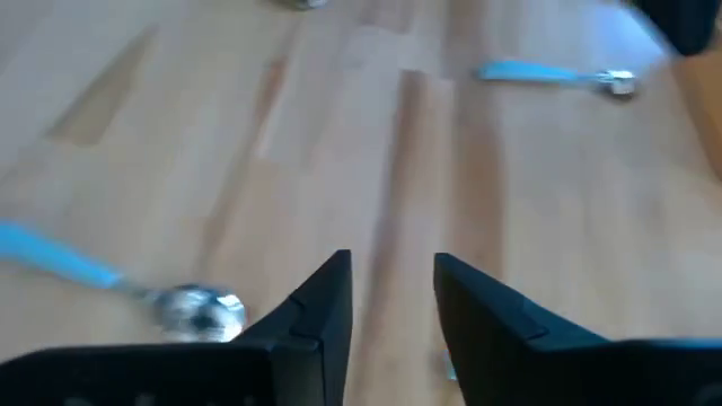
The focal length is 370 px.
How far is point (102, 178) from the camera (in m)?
0.218
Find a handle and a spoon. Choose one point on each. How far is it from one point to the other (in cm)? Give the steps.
Handle: at (26, 247), depth ≈ 19.1 cm
Spoon: at (615, 82), depth ≈ 33.1 cm
Offset in the image plane ≈ 42.8 cm
Depth offset = 33.1 - 19.1 = 14.0 cm
Straight-line distance = sqrt(offset in the image plane^2 + depth offset^2) = sqrt(42.8^2 + 14.0^2) = 45.0 cm
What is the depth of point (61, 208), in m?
0.207
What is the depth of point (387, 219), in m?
0.238
